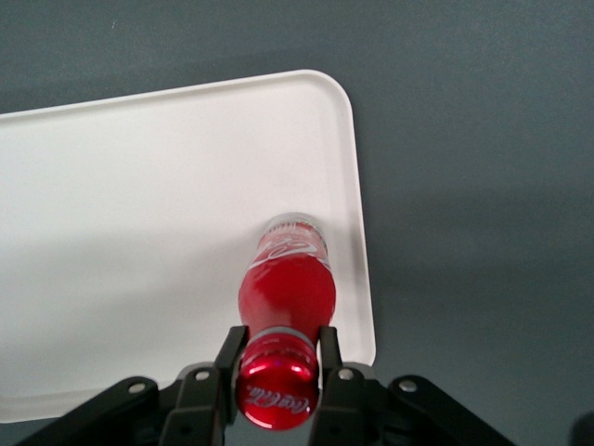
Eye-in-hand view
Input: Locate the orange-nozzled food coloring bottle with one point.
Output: This image doesn't seem to have an orange-nozzled food coloring bottle in it.
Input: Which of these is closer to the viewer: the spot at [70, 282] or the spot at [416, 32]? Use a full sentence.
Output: Of the two, the spot at [70, 282] and the spot at [416, 32], the one nearest the camera is the spot at [416, 32].
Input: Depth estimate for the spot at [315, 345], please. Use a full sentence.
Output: In this image, the depth of the spot at [315, 345] is roughly 0.146 m.
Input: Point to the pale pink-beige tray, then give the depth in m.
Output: [139, 213], 0.292 m
